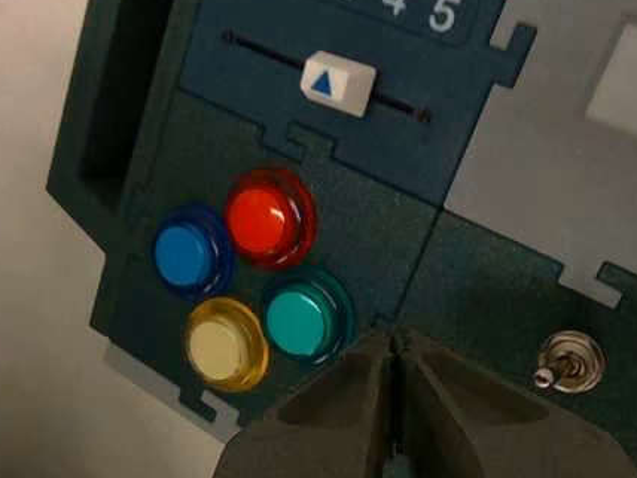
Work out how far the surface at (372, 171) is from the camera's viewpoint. 0.188 meters
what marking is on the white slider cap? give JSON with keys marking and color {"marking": "triangle", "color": "blue"}
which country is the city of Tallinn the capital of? Estonia
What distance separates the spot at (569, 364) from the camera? 0.166 meters
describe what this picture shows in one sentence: A gripper is over a dark control panel with red, blue, yellow and green push buttons, a slider with a white cap, and a metal toggle switch.
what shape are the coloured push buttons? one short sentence The buttons are round.
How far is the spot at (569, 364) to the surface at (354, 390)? 0.089 meters
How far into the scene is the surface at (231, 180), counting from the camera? 0.211 meters
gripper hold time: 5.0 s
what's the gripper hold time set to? 5.0 s
